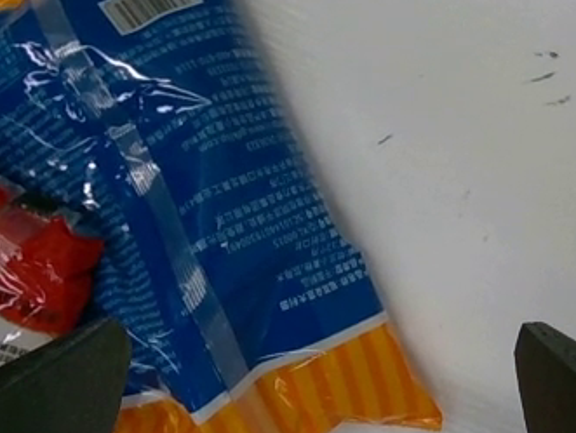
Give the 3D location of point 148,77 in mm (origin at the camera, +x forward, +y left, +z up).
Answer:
(281, 55, 55)

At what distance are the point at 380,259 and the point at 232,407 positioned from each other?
0.344 ft

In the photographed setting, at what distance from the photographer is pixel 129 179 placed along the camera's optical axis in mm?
277

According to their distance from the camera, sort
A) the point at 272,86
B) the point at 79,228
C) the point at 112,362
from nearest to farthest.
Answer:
the point at 112,362 < the point at 79,228 < the point at 272,86

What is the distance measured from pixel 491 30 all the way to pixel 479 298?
0.128 metres

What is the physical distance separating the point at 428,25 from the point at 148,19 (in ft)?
0.426

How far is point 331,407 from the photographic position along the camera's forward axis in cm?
28.5

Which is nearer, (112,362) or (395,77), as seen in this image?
(112,362)

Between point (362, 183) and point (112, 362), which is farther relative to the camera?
point (362, 183)

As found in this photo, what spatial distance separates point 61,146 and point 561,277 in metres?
0.231

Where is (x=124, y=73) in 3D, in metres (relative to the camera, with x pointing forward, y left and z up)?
(0.282, 0.065, 0.057)

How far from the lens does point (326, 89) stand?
1.082ft

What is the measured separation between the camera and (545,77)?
0.320 m

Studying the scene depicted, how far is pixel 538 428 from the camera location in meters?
0.128

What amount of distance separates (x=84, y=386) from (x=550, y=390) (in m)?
0.086

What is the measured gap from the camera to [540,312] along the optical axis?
0.317 m

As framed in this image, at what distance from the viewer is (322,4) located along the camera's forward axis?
0.331 m

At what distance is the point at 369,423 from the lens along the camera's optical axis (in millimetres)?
305

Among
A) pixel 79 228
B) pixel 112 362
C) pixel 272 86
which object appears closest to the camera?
pixel 112 362

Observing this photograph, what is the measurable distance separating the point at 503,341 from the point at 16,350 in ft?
0.696

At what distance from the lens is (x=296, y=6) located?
33.2 cm

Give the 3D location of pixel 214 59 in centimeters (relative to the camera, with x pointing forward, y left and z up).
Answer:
(28.7, 2.9, 6.4)

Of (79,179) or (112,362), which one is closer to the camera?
(112,362)
